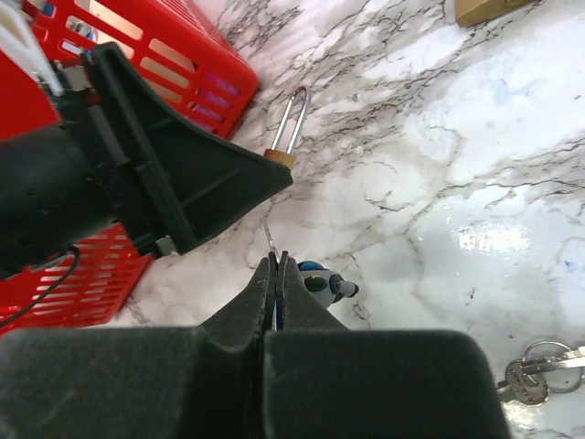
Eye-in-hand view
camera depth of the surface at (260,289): 109 mm.
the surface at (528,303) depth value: 171 mm.
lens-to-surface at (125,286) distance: 436 mm.
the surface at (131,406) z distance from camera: 30 mm.
